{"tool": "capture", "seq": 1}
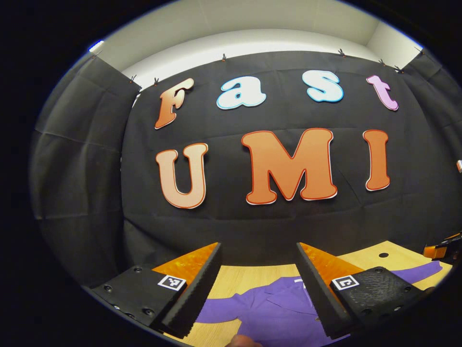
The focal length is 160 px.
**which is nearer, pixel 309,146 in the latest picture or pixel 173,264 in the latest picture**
Going with pixel 173,264 in the latest picture.

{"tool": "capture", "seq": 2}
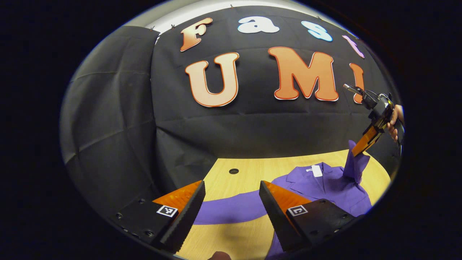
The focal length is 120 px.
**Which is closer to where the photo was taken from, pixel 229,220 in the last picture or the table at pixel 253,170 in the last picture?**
Pixel 229,220 in the last picture.

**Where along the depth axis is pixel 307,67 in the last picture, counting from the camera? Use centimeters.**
About 40.0cm from the camera.

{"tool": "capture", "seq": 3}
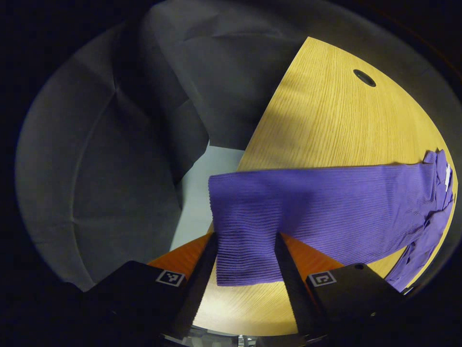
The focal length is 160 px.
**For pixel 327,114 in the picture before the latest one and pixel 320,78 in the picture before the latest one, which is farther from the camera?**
Pixel 327,114 in the picture before the latest one.

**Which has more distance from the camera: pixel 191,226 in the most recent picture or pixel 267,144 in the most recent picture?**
Farther: pixel 191,226 in the most recent picture

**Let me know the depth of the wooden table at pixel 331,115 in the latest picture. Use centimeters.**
Maybe 12.7cm.

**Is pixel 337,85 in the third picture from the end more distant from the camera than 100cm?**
No.

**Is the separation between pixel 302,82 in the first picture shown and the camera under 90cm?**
Yes.

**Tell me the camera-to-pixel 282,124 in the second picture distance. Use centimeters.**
Estimated at 59.2cm.

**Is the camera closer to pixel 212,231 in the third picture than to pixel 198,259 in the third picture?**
No.

